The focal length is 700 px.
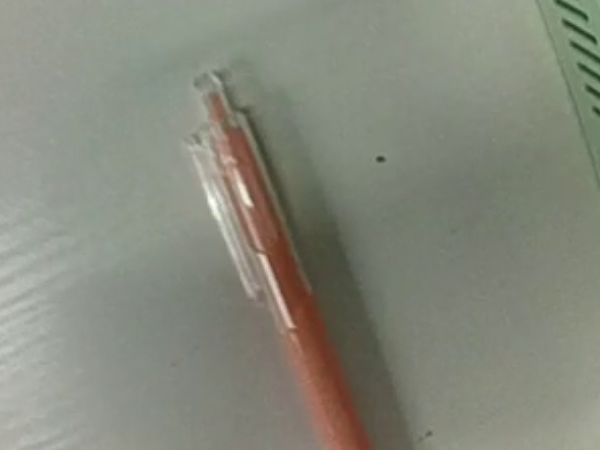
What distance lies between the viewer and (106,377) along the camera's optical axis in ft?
0.558

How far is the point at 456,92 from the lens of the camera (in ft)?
0.610

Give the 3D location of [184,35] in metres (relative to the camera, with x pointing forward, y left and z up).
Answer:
(0.169, 0.029, 0.047)

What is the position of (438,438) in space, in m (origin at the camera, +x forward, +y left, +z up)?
(0.191, -0.039, -0.061)

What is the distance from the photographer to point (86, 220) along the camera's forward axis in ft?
0.547

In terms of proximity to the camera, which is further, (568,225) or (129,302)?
(568,225)

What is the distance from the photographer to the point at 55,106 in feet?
0.536

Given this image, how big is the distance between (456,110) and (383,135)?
0.023 meters

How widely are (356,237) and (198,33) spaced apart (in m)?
0.066

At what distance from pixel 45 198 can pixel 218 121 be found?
4.7 cm

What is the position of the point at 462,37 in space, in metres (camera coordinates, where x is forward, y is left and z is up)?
(0.186, -0.045, 0.052)

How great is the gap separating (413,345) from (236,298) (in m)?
0.050

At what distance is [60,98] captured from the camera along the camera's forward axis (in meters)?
0.164

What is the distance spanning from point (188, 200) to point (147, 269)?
2.0 cm

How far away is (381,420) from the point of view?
186 millimetres

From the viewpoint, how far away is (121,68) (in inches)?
6.56

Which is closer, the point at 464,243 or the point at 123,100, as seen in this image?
the point at 123,100

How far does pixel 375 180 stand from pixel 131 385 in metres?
0.082

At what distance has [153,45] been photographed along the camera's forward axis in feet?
0.551

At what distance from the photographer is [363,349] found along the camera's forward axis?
18.4 centimetres

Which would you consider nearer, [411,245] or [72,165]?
[72,165]
